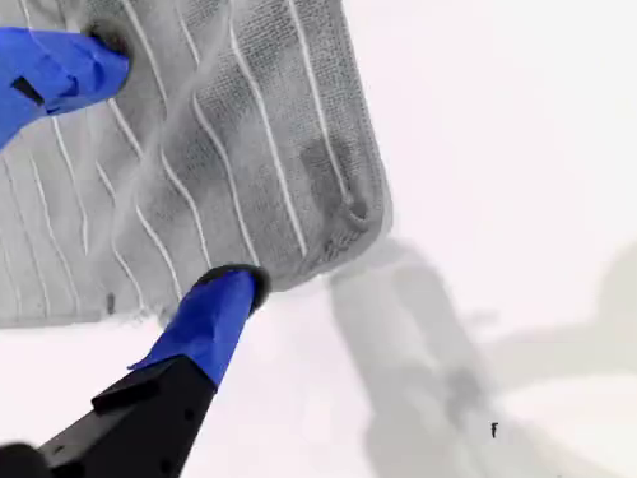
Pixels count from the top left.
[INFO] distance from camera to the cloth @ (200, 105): 0.21 m
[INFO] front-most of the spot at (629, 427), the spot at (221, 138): The spot at (629, 427)
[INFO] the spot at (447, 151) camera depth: 0.20 m
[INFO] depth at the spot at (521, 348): 0.19 m
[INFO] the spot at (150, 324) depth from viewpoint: 0.26 m
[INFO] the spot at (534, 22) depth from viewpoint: 0.17 m
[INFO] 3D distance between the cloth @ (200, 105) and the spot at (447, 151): 0.09 m
